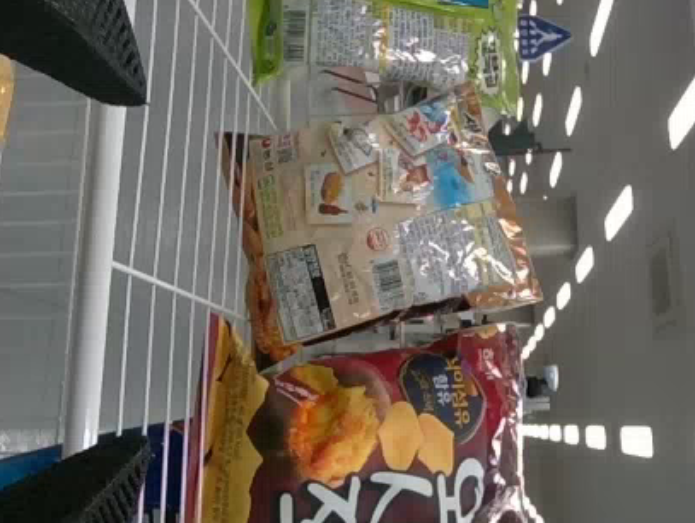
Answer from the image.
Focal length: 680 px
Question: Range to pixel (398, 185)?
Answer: 0.452 meters

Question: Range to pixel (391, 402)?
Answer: 0.422 meters

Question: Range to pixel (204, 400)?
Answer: 0.394 meters

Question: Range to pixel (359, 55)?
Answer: 0.495 meters

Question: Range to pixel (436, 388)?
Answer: 0.442 meters

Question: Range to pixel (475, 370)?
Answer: 0.474 meters

